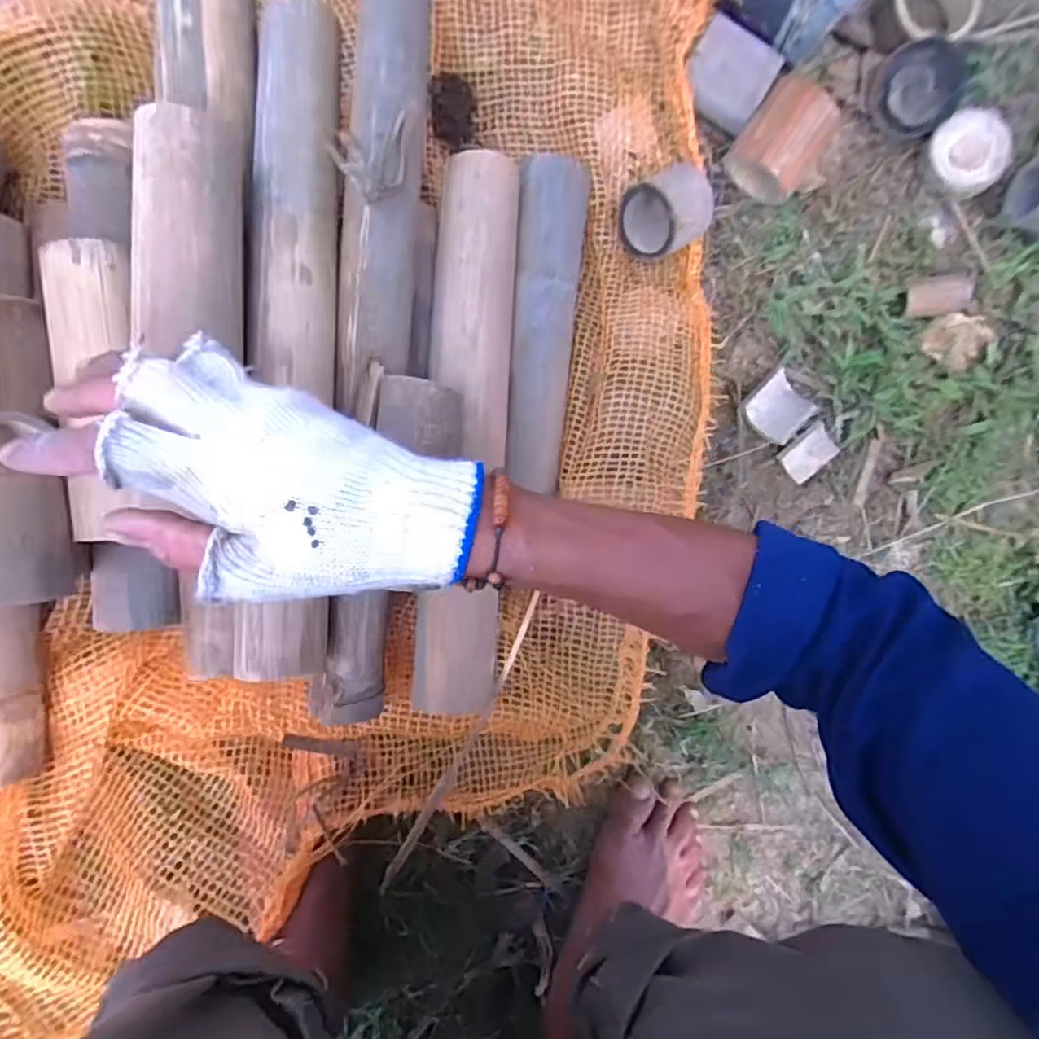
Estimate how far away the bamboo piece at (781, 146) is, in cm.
50.2
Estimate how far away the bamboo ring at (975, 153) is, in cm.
53.8
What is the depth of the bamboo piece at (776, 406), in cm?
53.0
